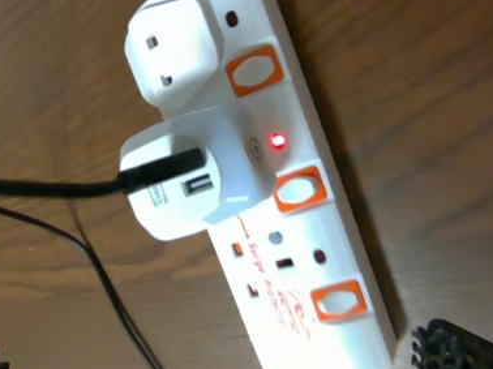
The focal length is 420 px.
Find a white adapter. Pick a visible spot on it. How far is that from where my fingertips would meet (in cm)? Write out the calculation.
Where the fingertips would meet: pixel (190, 367), depth: about 9.5 cm
White adapter: pixel (188, 202), depth: about 17.7 cm
Forward = object depth - fingertip depth = 17.7 - 9.5 = 8.2 cm
Right of the fingertips: about -0.1 cm
Down from the fingertips: about -3.9 cm
Total distance = sqrt(forward^2 + right^2 + down^2) = sqrt(8.2^2 + (-0.1)^2 + (-3.9)^2) = 9.1 cm
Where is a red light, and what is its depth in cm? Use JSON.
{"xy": [278, 140], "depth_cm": 18.4}
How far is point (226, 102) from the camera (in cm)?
18.9
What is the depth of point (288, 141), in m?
0.18
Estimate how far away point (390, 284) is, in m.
0.20
